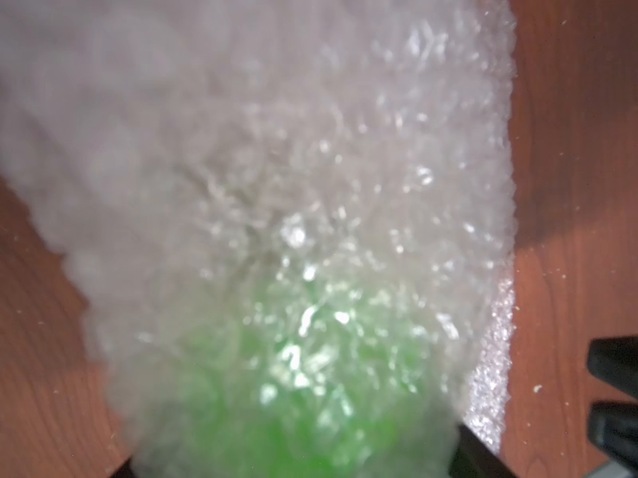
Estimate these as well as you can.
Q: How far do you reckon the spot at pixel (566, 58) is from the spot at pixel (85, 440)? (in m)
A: about 0.295 meters
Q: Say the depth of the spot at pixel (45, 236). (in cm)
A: about 9.9 centimeters
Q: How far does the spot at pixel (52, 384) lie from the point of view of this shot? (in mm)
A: about 110 millimeters
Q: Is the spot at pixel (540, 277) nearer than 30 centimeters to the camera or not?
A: yes
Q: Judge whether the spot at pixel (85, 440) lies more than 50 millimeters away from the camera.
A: yes
